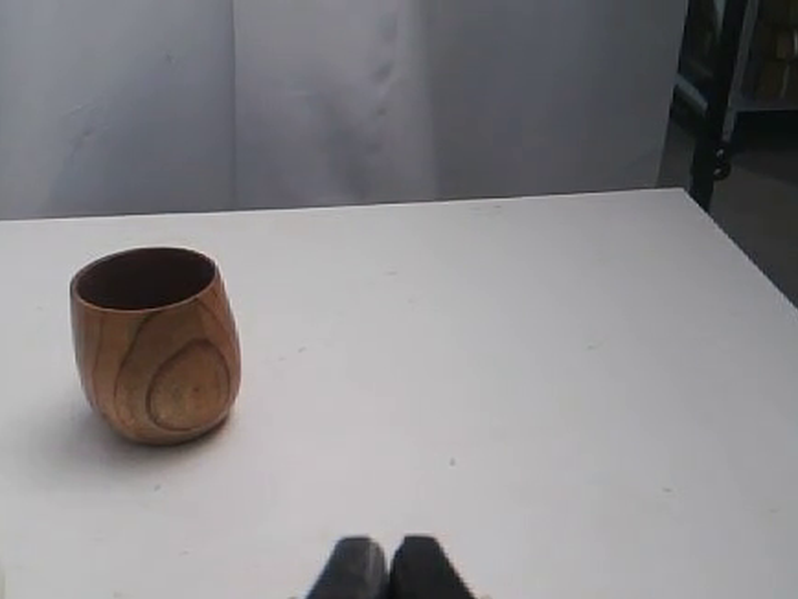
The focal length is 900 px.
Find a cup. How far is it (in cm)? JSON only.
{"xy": [157, 344], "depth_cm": 39.5}
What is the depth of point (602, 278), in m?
0.58
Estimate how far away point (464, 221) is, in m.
0.66
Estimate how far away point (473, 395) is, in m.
0.47
